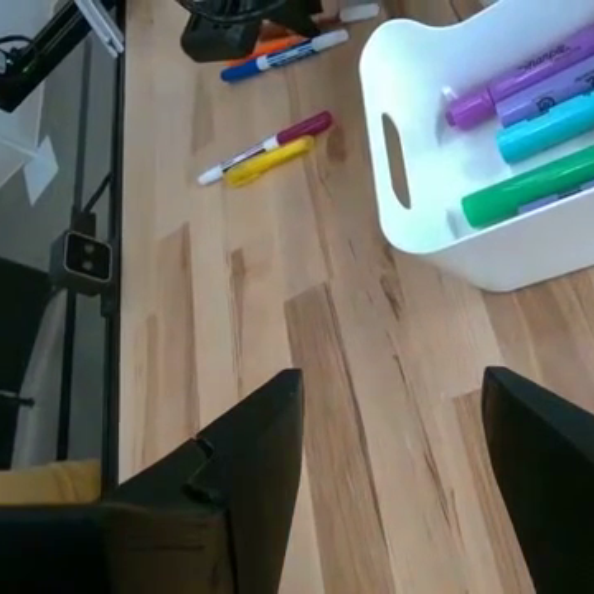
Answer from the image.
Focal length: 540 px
**Counting the red marker at <307, 129> and the purple marker at <472, 108>, how many lie further right in the image than the purple marker at <472, 108>: none or one?**
none

**In a photo editor, should I drag the purple marker at <472, 108> right or left to bring it horizontally closer to the red marker at <307, 129>?**
left

